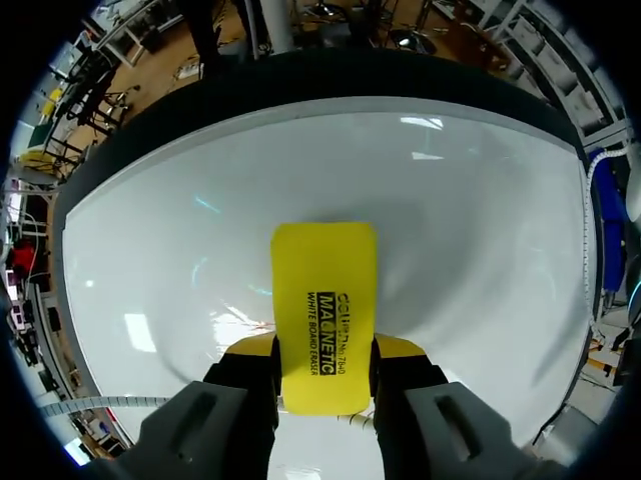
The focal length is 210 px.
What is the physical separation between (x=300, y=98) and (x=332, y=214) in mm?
90

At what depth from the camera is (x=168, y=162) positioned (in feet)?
0.41

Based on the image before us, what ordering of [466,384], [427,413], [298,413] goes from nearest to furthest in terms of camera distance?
[427,413] → [298,413] → [466,384]

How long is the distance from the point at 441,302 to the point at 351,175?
100mm

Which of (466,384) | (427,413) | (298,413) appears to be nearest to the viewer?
(427,413)

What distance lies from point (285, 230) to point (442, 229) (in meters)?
0.10

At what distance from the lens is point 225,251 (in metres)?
0.12

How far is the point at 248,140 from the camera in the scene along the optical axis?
124 mm

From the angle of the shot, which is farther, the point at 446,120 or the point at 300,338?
the point at 446,120

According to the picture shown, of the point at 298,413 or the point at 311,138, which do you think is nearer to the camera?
the point at 298,413

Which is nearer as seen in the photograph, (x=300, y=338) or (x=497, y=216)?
(x=300, y=338)

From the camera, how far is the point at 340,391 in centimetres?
9.5

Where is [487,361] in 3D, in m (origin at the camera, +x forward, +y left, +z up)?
(0.117, -0.135, -0.098)

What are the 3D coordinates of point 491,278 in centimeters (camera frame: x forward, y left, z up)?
(11.9, -12.2, -2.5)

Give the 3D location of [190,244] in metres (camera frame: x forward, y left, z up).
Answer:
(0.124, 0.093, 0.000)

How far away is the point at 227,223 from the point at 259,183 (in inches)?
1.28

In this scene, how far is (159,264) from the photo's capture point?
124 millimetres

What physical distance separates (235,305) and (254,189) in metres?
0.07

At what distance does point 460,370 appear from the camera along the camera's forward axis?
4.64 inches

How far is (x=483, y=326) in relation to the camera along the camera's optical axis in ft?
0.39

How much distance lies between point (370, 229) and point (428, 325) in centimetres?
7.8

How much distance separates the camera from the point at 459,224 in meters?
0.12

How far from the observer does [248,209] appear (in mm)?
123
